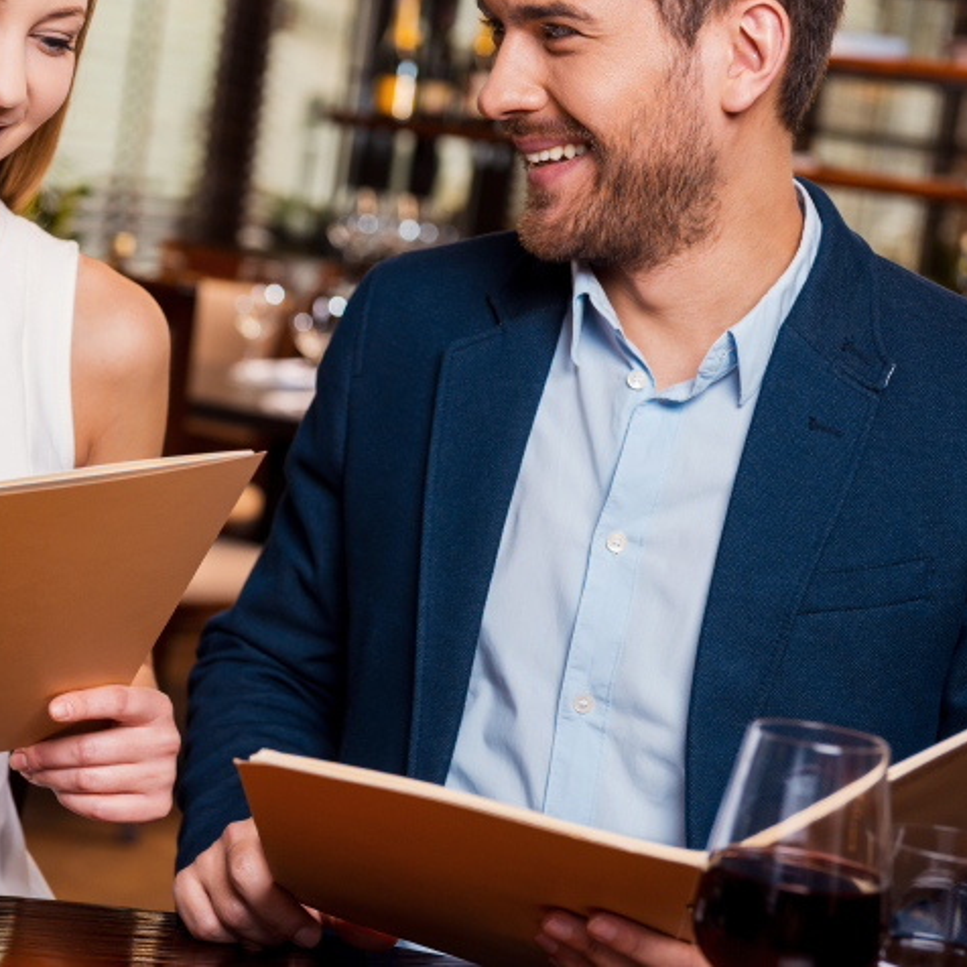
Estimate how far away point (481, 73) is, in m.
6.622
